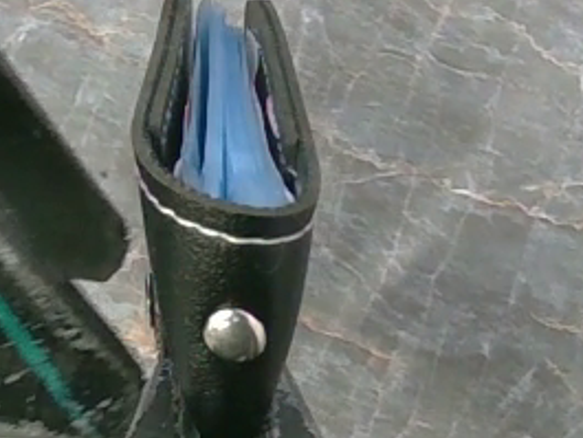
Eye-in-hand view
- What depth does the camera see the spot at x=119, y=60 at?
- Roughly 29.0 centimetres from the viewpoint.
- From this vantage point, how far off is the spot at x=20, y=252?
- About 12.3 centimetres.
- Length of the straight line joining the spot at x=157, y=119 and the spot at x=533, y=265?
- About 15.3 centimetres apart.
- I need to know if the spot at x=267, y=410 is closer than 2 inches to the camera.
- no
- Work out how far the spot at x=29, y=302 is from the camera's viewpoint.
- Around 12.5 centimetres.
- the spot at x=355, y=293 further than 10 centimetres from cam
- yes
